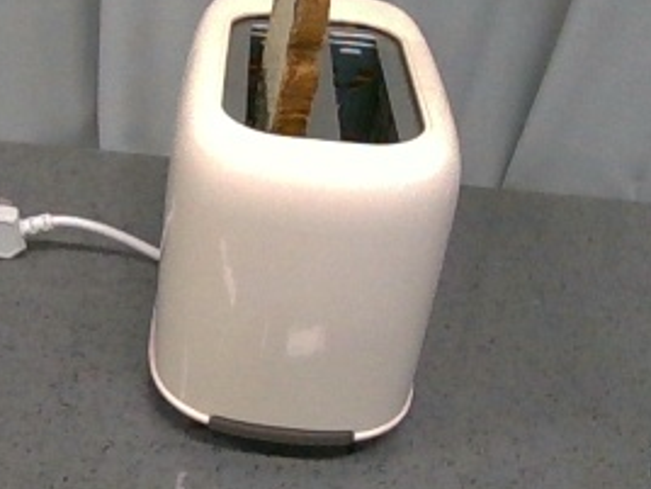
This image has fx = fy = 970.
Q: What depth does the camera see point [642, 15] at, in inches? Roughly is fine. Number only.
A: 27
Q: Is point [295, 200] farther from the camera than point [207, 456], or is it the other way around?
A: point [207, 456]
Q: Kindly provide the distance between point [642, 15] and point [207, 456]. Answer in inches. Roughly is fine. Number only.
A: 16
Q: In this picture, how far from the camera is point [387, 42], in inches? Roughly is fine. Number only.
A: 21
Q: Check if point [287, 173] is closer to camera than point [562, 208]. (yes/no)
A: yes
